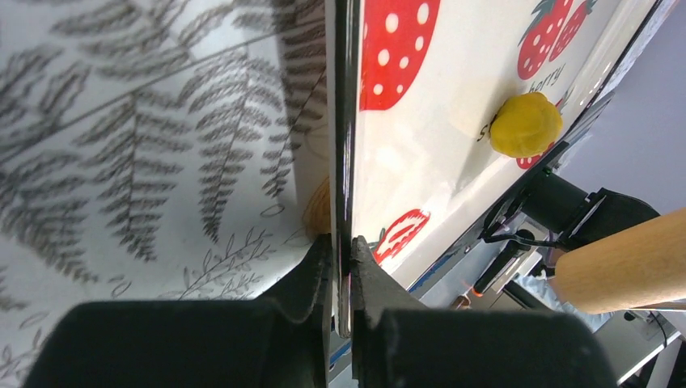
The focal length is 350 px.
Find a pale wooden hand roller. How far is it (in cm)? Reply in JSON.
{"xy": [622, 272], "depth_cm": 18.7}
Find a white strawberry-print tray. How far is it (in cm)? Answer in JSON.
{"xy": [455, 54], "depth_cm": 13.1}
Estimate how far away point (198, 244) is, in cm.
9.7
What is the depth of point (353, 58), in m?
0.089
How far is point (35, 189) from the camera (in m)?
0.060
